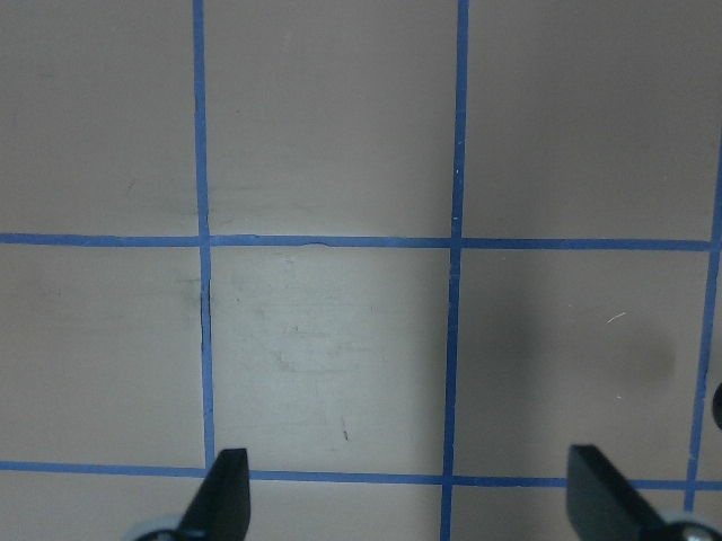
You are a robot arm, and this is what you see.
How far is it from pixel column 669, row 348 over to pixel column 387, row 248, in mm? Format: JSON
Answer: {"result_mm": 286}
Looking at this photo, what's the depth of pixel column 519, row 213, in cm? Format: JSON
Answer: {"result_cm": 48.7}
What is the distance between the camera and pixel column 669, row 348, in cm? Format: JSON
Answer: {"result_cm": 49.8}
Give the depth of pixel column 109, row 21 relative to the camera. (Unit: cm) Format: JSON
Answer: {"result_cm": 47.8}
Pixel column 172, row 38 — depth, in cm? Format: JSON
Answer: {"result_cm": 47.8}
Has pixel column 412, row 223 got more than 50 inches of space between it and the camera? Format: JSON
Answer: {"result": false}
